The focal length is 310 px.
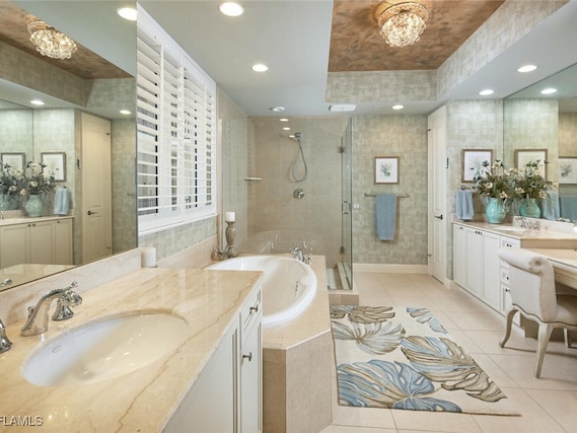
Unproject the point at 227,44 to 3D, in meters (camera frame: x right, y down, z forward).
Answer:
(-0.44, -1.25, 2.27)

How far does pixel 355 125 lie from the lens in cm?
480

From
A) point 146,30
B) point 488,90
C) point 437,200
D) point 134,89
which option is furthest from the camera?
point 437,200

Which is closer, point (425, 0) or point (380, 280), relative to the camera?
point (425, 0)

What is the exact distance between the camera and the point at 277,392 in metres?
1.49

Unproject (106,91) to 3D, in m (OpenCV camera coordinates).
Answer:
(-0.78, -0.54, 1.37)

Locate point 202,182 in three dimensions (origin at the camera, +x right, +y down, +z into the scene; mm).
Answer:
(-784, -315, 2867)

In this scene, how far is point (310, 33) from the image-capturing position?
7.00ft

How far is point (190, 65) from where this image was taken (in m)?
2.51

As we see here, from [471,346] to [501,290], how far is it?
790 mm

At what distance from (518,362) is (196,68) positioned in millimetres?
3439

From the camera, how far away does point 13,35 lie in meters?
0.95

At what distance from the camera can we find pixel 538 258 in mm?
2025

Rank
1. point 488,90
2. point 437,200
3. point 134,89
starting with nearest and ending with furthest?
1. point 134,89
2. point 488,90
3. point 437,200

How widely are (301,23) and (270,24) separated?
0.67ft

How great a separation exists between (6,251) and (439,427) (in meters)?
2.09

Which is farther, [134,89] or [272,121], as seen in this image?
[272,121]

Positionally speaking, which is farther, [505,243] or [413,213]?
[413,213]

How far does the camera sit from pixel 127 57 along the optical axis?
61.2 inches

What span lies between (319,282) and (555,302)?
1.63m

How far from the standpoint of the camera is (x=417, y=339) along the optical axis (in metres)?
2.66

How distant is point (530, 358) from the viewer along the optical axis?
234 centimetres

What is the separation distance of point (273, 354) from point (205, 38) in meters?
2.09
